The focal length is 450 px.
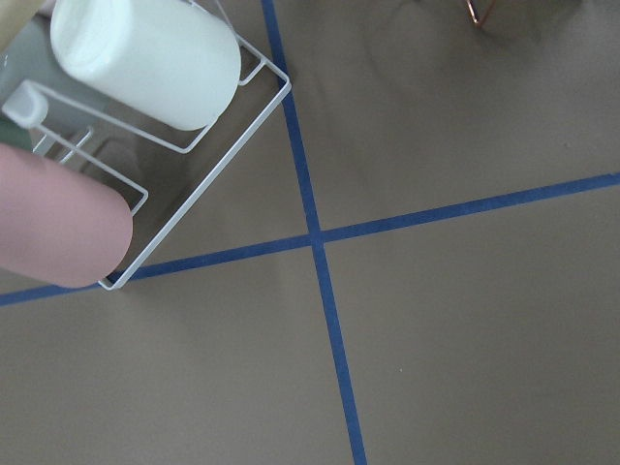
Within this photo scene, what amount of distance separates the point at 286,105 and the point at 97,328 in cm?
24.3

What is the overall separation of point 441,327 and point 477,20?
9.63 inches

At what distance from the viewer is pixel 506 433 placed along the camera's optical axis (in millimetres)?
343

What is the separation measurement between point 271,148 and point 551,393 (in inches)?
11.38

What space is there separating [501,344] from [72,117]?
341 millimetres

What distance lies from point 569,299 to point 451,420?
0.129 metres

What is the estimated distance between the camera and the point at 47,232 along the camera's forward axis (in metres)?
0.251

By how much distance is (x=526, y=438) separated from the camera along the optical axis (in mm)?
342

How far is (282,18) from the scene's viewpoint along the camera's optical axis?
373mm

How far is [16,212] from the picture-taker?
0.763ft

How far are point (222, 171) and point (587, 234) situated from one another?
0.953 feet

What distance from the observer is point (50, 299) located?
381mm

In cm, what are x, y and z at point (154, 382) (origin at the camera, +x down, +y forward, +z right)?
(12.1, 37.0, -12.8)

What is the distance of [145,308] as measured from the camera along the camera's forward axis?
0.373m

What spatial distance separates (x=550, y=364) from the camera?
1.122 ft

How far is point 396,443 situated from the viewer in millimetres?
350

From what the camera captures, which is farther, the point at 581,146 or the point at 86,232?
the point at 581,146

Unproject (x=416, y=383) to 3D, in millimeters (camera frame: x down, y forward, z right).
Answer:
(115, 351, 82)

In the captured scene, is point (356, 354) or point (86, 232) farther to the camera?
point (356, 354)

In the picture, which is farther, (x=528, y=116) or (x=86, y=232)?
(x=528, y=116)

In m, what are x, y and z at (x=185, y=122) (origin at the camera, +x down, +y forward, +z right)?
(-0.070, 0.281, -0.078)
